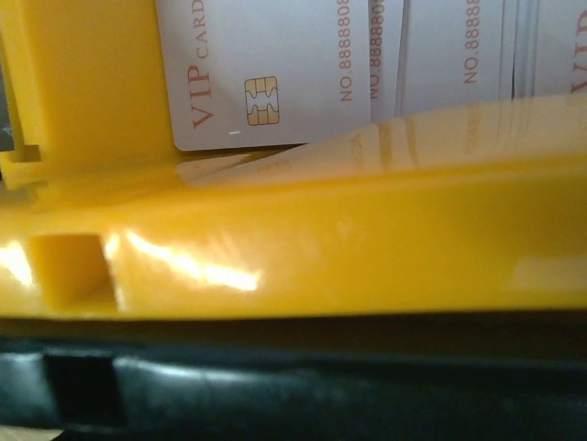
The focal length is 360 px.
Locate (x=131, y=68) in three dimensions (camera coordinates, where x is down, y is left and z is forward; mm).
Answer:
(-36, 39, 85)

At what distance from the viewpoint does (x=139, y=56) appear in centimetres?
8.7

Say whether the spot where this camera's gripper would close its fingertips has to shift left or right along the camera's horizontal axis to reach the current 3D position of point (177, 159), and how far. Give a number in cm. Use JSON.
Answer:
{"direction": "left", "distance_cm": 3.1}

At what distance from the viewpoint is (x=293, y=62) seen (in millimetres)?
84

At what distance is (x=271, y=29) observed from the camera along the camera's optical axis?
0.276 ft

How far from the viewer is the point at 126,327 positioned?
3.0cm

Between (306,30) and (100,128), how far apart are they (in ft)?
0.166

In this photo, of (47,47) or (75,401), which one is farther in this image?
(47,47)

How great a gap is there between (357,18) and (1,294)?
0.080 meters

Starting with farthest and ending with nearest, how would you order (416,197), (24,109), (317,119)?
(317,119) → (24,109) → (416,197)

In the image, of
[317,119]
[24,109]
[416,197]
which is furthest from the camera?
[317,119]

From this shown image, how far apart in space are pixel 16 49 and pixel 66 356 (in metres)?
0.062

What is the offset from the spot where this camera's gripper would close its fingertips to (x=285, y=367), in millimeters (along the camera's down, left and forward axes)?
(-23, 1, -71)

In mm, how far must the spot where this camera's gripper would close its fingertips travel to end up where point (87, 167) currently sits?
66

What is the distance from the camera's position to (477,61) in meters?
0.078

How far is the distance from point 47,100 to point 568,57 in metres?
0.104

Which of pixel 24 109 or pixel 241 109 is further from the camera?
pixel 241 109

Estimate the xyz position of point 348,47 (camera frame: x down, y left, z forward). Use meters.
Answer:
(-0.039, -0.012, 0.080)

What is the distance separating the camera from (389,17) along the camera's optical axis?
7.9 cm

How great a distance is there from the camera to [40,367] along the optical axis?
29 millimetres

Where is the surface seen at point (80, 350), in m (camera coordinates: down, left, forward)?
(0.010, 0.017, 0.028)

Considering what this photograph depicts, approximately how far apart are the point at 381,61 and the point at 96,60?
2.45 inches

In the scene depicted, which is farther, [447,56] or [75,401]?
[447,56]

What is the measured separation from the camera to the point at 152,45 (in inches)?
3.58

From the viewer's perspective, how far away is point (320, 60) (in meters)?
0.082
